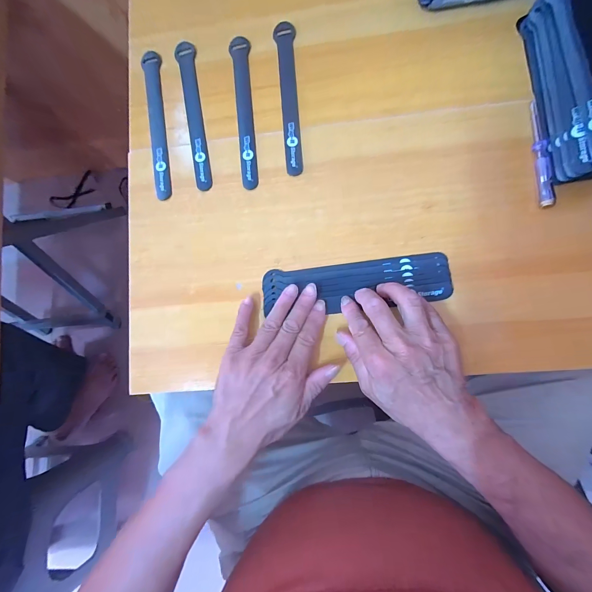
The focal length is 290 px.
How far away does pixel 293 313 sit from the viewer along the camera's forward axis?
31.0 centimetres

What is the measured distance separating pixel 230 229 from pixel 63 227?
3.211ft

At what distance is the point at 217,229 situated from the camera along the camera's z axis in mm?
351

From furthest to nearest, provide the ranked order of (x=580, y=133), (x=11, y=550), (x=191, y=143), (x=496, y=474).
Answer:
(x=11, y=550) → (x=191, y=143) → (x=580, y=133) → (x=496, y=474)

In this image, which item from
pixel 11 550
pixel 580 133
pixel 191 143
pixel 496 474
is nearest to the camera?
pixel 496 474

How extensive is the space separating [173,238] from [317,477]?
34.4 cm

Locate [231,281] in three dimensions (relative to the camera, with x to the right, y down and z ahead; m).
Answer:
(-0.076, -0.017, 0.342)

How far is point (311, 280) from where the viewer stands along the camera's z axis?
0.331m

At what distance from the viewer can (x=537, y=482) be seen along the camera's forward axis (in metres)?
0.255

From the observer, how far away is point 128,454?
0.842 meters

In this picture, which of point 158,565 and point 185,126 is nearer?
point 158,565

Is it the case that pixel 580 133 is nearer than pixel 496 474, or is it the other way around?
pixel 496 474

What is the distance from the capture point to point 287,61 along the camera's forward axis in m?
0.363

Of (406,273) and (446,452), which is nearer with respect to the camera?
(446,452)

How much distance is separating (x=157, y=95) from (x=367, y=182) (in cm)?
29.4

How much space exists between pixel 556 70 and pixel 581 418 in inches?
15.15

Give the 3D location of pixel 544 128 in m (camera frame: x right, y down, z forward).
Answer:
(0.267, -0.180, 0.313)

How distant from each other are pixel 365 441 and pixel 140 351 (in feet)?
1.052

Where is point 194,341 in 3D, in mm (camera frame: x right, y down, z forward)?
(-120, 53, 345)

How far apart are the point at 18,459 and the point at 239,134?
70.3 cm

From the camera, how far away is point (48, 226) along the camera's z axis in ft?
3.115

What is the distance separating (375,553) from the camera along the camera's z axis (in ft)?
0.823

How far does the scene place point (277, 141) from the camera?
35.2cm
